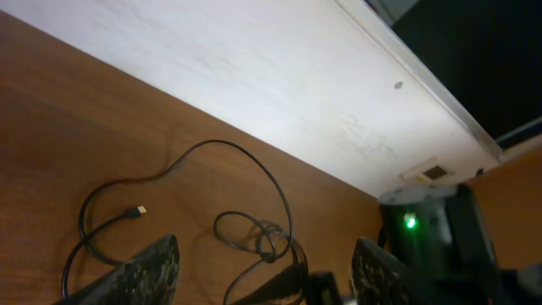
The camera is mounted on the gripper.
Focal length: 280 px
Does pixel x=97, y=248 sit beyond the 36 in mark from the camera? no
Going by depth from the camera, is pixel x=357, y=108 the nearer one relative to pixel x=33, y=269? no
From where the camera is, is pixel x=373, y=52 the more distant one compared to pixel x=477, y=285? yes
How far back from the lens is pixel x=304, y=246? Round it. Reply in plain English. It's 25 in away.
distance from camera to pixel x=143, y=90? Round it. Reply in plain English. Looks like 22 in.
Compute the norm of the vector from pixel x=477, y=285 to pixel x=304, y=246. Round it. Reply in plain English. Around 19 in, point to point.
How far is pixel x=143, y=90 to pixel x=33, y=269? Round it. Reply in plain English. Roughly 14 in in a straight line.
